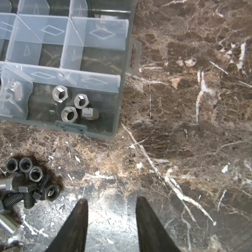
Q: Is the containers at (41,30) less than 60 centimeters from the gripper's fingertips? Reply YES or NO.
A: YES.
